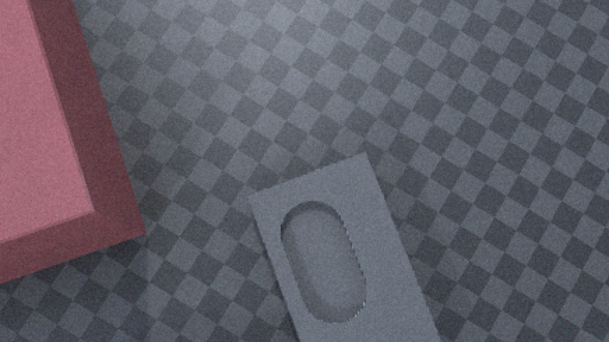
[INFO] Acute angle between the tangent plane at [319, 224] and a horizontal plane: 0°
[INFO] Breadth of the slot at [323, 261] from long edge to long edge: 2.4 centimetres
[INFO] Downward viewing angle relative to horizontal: 79°
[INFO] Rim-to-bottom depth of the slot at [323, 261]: 0.5 centimetres
